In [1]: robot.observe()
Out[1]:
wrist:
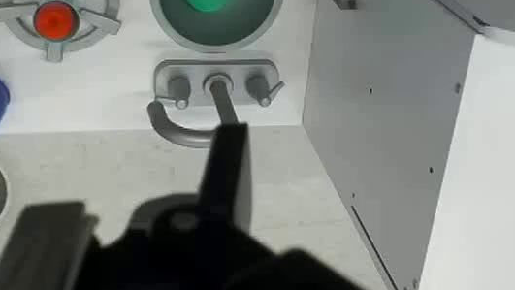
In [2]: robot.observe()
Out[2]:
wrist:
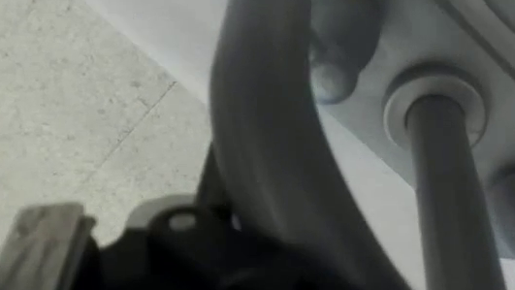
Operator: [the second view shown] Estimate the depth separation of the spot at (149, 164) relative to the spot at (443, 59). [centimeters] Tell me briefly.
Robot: About 75 cm.
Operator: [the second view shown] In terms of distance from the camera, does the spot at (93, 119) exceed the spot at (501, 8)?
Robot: Yes.
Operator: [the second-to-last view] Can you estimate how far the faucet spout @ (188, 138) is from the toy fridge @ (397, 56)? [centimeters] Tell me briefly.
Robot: They're about 25 cm apart.
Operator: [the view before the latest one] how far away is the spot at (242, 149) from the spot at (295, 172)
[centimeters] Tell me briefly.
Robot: Close to 142 cm.
